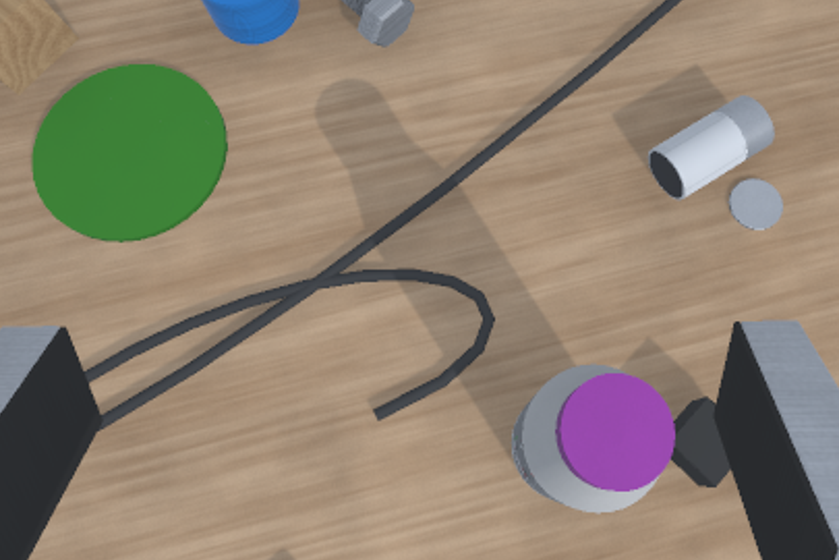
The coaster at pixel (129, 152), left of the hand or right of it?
left
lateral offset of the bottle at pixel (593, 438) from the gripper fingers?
right 0.042 m
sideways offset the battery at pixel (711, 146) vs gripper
right 0.112 m
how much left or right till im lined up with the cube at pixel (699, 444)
right 0.096 m
